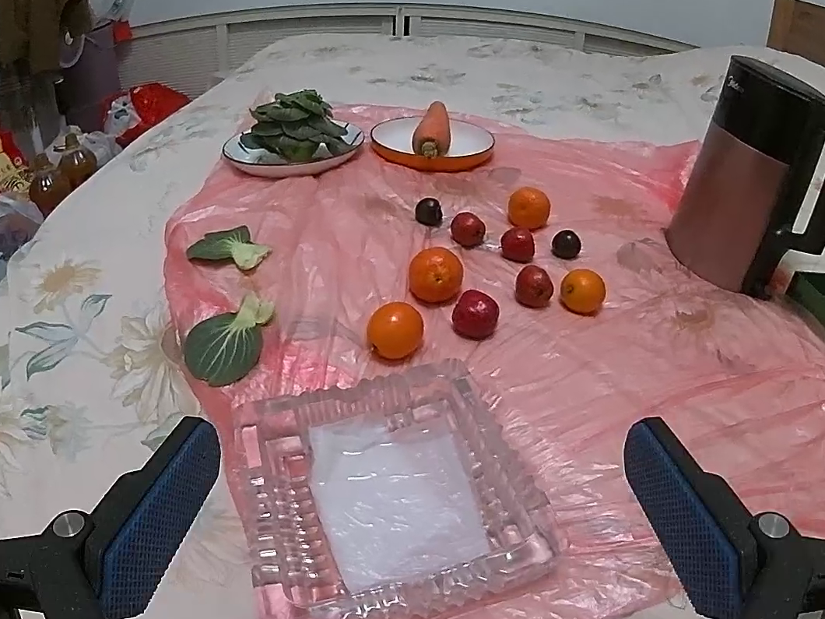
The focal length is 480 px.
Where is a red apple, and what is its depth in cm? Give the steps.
Location: (475, 317)
Edges: (471, 337), (480, 291)
Size in the image = √((480 − 471)² + (337 − 291)²) = 47 px
Real size ≈ 3.5 cm
Distance from the camera = focal length × real size ÷ size in the image = 480 × 3.5 ÷ 47 = 35.7 cm
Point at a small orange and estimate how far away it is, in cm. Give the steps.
Location: (436, 272)
Edges: (436, 247), (436, 304)
Size in the image = 304 − 247 = 57 px
Real size ≈ 4.6 cm
Distance from the camera = focal length × real size ÷ size in the image = 480 × 4.6 ÷ 57 = 38.7 cm
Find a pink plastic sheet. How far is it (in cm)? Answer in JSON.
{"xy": [738, 374], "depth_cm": 31.4}
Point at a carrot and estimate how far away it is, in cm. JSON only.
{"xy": [431, 138], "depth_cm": 57.3}
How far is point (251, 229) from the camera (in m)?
0.435
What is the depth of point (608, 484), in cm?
23.9
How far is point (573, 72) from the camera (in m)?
1.170
